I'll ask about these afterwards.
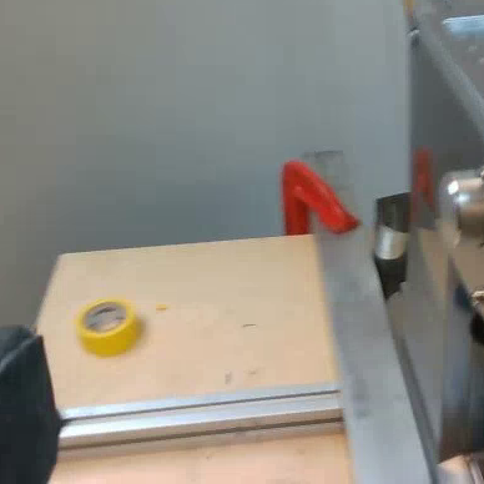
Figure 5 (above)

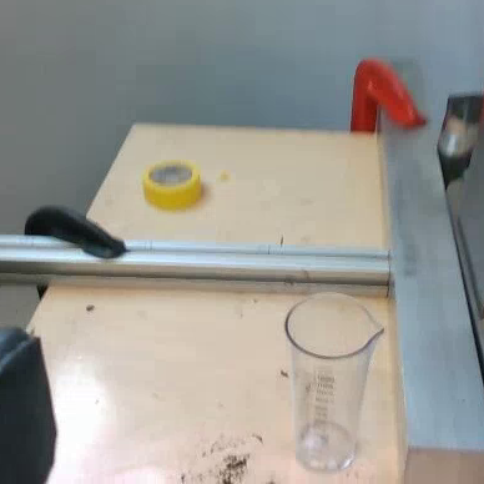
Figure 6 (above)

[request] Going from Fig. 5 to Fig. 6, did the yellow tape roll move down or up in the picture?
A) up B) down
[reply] A)
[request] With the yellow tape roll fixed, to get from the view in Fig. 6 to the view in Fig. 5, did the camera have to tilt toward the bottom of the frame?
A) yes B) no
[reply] B)
